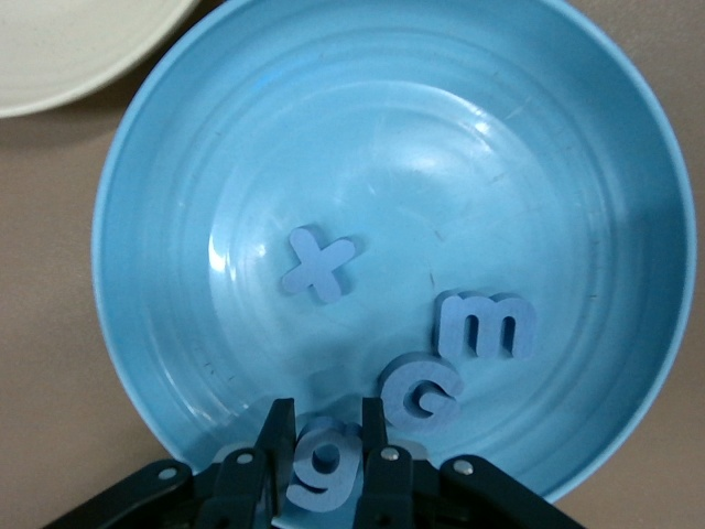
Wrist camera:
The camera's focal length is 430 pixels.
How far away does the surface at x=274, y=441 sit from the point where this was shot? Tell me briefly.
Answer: Its depth is about 12.8 centimeters.
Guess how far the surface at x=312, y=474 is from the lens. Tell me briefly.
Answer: Its depth is about 14.2 centimeters.
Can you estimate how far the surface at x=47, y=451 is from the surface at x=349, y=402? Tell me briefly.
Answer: Straight line: 13.6 centimeters.
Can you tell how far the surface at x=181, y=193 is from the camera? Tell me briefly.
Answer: Somewhere near 15.5 centimeters.
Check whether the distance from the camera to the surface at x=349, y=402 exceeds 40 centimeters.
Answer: no
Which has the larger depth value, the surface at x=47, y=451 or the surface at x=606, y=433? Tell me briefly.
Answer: Probably the surface at x=47, y=451.
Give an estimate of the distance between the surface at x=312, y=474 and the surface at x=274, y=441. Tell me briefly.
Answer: Close to 2.4 centimeters.
